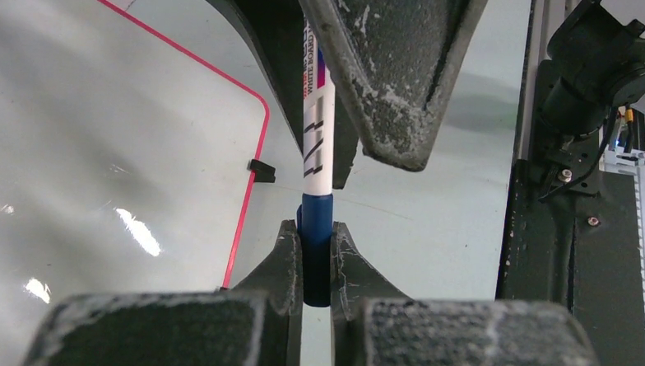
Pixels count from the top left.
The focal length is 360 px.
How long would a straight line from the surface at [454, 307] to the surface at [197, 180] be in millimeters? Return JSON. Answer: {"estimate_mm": 372}
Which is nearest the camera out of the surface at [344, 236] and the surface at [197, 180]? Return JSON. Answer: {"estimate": "surface at [344, 236]"}
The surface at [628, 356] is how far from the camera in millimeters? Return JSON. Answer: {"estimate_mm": 301}
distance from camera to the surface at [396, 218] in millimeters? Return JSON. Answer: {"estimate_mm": 399}
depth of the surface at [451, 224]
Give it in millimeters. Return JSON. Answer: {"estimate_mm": 388}
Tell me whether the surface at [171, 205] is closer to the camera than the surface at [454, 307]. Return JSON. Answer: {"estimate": false}
